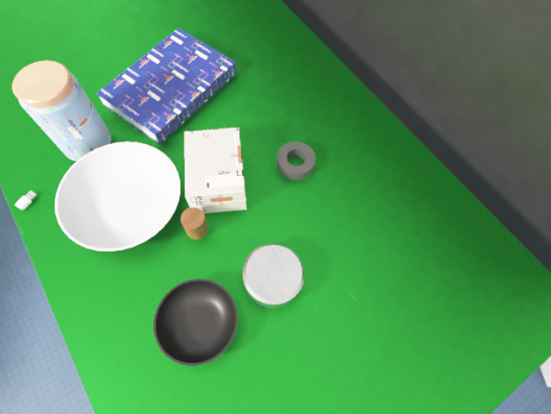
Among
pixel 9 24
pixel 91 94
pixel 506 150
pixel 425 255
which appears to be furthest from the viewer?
pixel 9 24

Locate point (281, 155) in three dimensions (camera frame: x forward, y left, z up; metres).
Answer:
(0.592, -0.011, 0.083)

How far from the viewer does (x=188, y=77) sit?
645mm

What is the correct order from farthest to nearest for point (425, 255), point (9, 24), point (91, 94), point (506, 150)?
point (9, 24), point (91, 94), point (506, 150), point (425, 255)

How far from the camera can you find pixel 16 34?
2.344ft

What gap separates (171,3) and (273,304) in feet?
2.161

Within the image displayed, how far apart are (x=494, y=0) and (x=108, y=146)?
0.593 metres

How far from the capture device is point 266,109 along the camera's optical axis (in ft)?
2.149

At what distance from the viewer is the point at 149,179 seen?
1.908ft

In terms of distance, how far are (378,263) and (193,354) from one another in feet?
0.948

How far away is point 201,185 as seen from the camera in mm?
517

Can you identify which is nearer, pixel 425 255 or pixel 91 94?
pixel 425 255

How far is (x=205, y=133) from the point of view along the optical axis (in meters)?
0.555

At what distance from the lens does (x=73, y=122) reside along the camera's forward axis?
0.516 metres

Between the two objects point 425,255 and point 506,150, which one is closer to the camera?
point 425,255

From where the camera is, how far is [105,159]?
22.57 inches

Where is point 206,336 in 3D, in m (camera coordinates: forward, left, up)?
(0.486, 0.093, -0.173)

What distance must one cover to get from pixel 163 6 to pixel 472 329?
2.684 ft

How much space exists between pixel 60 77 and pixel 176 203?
0.736 feet

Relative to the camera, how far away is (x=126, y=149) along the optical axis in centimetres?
57.5

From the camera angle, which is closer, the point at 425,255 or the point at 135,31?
the point at 425,255

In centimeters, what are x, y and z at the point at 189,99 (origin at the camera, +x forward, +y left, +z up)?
(62.4, 14.7, 18.4)

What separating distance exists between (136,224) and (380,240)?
1.217ft
